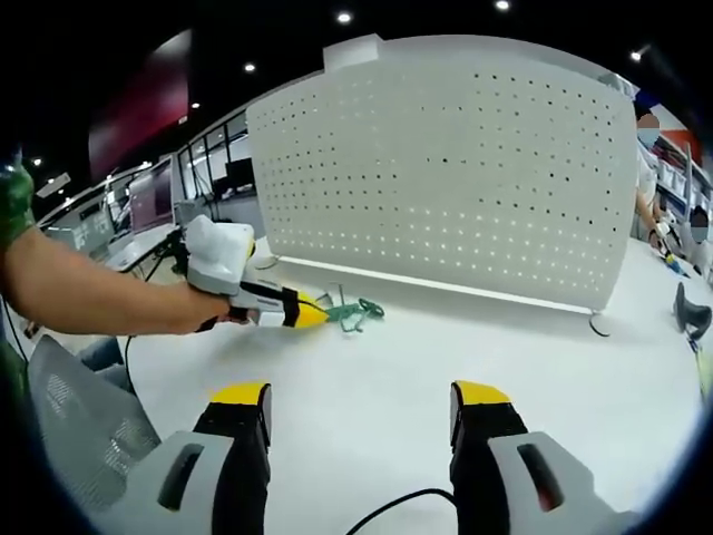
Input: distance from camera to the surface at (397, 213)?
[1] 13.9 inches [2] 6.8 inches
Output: [1]
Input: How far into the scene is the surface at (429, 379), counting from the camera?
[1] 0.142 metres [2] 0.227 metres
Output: [2]
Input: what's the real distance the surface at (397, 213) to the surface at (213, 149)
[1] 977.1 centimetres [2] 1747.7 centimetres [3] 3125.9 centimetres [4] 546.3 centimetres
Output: [4]
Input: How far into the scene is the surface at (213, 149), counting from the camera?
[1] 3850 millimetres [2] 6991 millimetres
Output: [1]
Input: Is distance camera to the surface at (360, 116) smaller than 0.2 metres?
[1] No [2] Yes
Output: [1]
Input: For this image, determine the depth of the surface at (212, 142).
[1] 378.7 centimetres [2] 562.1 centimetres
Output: [1]
